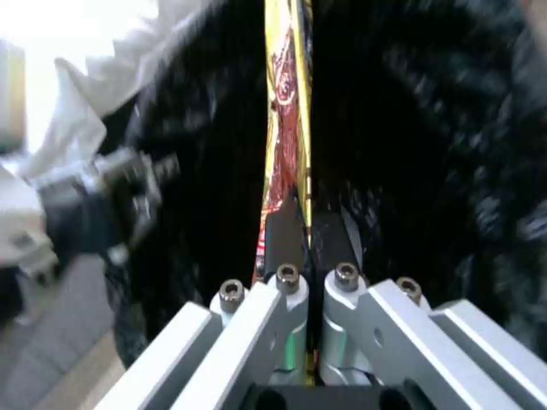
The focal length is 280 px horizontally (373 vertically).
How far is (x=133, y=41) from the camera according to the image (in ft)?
1.608

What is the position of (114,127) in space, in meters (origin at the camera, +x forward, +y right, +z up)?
(0.529, -0.306, 0.114)

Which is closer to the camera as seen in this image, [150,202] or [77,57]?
[150,202]

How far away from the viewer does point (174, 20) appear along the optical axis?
1.769 feet

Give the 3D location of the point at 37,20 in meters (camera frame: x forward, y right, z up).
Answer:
(0.394, -0.337, 0.199)

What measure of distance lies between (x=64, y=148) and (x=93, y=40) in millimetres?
139

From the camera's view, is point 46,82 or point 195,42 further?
point 46,82

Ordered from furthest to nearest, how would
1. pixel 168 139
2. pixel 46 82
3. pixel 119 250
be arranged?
1. pixel 46 82
2. pixel 168 139
3. pixel 119 250

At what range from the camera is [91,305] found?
625mm

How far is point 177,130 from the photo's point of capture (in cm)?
21.3

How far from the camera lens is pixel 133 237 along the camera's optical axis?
0.587 ft

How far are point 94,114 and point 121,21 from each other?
0.418ft

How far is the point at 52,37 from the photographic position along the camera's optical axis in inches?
15.89

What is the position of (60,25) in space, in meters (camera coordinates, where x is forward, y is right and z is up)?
(0.411, -0.318, 0.202)

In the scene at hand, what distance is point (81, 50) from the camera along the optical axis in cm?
43.3

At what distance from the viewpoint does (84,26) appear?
1.421ft

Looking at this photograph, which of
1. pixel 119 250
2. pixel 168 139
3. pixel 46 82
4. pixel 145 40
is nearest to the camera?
pixel 119 250

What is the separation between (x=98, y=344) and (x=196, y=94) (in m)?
0.642

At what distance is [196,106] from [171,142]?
0.102ft

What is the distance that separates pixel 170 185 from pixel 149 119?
38 mm

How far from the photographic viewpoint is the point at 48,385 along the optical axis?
2.079ft

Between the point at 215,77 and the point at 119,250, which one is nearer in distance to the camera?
the point at 119,250

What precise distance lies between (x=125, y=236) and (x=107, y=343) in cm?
61.0
